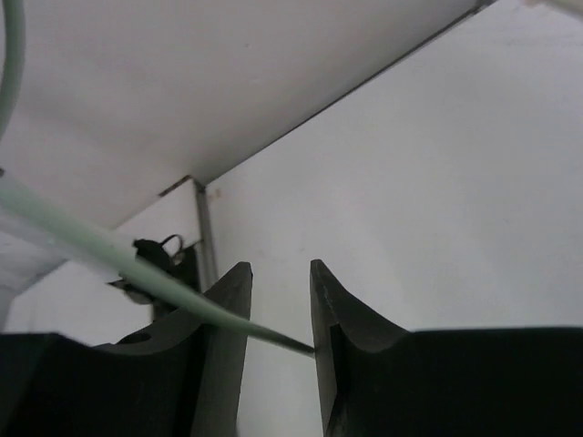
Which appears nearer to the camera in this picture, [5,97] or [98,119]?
[5,97]

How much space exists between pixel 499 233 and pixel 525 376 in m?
0.46

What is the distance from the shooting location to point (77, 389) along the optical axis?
3.8 cm

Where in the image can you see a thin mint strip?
(109,251)

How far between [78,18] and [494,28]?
688 millimetres

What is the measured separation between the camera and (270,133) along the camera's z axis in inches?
32.69

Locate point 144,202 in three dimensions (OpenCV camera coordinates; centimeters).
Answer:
(-35.8, -4.5, 86.3)

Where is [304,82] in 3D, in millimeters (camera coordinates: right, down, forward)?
(24, -295, 764)

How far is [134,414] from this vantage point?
0.05 m

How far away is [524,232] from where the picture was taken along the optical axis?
1.379 feet

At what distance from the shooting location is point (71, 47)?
592mm

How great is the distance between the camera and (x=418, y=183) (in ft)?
1.72

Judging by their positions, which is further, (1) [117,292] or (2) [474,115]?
(1) [117,292]

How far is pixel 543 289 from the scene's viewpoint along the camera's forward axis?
0.38 m

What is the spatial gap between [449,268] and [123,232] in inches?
28.42

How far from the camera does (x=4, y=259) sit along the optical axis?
0.87 m

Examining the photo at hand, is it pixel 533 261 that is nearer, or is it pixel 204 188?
pixel 533 261

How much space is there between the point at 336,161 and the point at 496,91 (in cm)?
26.7
